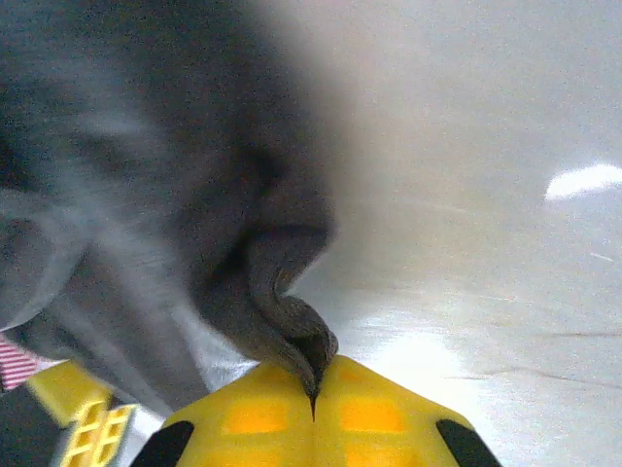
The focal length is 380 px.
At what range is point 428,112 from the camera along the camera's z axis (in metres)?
0.063

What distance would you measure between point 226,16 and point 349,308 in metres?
0.080

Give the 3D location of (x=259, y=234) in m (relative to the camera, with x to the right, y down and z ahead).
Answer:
(-0.011, 0.000, 0.087)

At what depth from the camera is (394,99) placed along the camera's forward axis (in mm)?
64

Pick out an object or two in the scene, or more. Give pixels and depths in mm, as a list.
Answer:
- grey shirt [146,194]: 86 mm

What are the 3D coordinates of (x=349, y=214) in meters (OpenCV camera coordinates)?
(0.010, -0.005, 0.086)

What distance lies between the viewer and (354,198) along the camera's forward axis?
0.082 metres

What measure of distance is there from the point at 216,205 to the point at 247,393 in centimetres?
3.9

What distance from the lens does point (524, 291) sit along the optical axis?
0.260 feet

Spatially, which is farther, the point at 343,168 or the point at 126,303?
the point at 126,303

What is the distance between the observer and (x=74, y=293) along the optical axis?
12.4 cm

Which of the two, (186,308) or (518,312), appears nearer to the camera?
(518,312)

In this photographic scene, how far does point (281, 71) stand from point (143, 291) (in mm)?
78

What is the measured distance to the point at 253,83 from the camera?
68 mm

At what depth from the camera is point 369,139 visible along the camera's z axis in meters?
0.071

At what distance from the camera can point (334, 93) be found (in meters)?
0.067

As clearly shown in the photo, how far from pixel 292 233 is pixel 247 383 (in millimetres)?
33

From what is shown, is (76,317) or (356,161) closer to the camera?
(356,161)
